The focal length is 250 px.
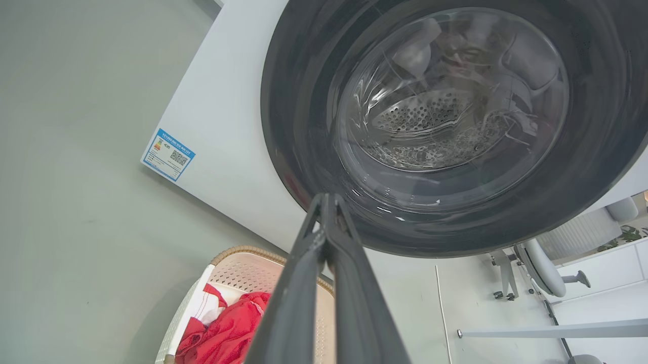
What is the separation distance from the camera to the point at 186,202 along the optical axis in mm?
516

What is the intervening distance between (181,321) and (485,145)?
19.41 inches

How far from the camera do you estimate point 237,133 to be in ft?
1.24

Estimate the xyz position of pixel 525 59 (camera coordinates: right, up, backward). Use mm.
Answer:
(223, 150, -265)

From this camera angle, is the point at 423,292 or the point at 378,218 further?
the point at 423,292

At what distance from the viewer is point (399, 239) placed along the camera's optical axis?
1.490 ft

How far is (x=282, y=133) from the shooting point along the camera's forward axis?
0.34 metres

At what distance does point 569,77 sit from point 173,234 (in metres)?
0.63

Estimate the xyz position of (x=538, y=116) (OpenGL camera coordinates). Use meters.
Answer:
(0.271, 0.100, -0.305)

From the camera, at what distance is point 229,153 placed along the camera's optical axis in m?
0.41

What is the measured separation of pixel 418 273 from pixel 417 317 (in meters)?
0.22

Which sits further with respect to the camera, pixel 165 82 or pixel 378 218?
pixel 165 82

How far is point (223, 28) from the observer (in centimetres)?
28.2

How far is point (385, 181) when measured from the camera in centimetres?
42.4

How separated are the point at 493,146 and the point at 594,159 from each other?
0.12m

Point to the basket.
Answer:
(243, 268)

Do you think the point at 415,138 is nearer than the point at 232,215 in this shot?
Yes

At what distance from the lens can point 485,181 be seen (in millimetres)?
394
